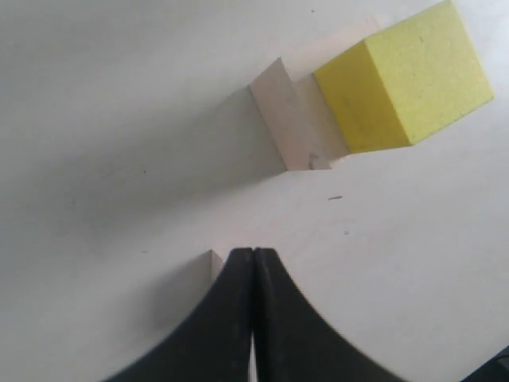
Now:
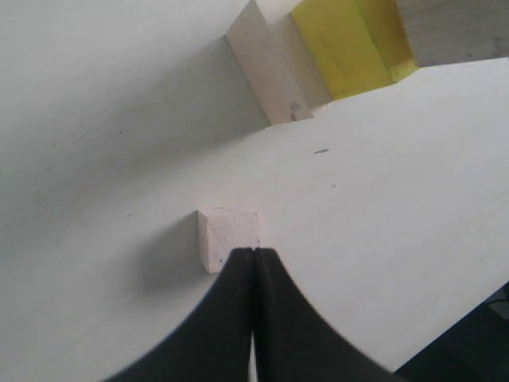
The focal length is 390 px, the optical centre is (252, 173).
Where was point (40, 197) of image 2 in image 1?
[64, 230]
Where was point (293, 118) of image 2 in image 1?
[311, 166]
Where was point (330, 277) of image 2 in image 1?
[339, 326]
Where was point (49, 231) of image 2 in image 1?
[69, 264]
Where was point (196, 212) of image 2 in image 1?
[210, 251]
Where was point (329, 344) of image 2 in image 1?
on the gripper
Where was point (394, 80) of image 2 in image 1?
[410, 142]
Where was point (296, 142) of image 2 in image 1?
[311, 189]
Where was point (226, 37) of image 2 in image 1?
[249, 88]
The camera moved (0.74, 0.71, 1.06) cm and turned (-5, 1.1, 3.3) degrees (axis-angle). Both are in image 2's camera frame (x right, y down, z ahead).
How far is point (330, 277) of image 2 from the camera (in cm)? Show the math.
Same point in image 1: (339, 326)
Lens distortion: small
Without the rotation = (339, 326) rotated by (5, -1.1, -3.3) degrees = (336, 283)
Parallax in x = 336 − 330 = 6 px, too small to triangulate
Estimated depth ≈ 34.1 cm
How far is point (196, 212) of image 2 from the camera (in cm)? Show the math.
Same point in image 1: (210, 251)
Lens distortion: small
Without the rotation = (210, 251) rotated by (5, -1.1, -3.3) degrees = (207, 219)
Parallax in x = 207 − 196 = 11 px
Pixels from centre = 207 − 252 = -45 px
Depth = (focal length × move right − pixels from centre × move ahead) ÷ parallax = (390 × 0.74 − (-45) × 1.06) ÷ 11 = (288.6 − (-47.7)) ÷ 11 = 336.3 ÷ 11 = 30.6 cm
